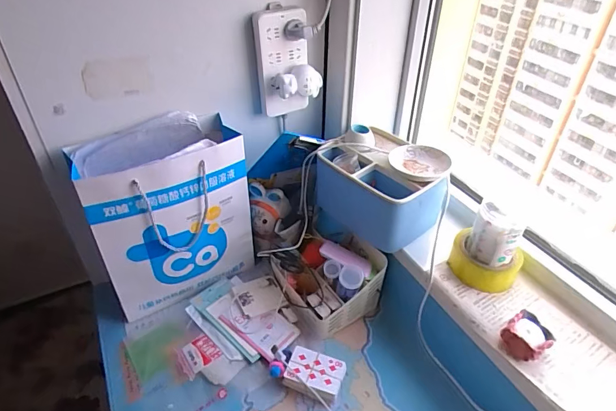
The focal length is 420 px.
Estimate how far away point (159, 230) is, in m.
0.681
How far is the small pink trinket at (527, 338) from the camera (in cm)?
55.9
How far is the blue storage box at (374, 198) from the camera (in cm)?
74.6
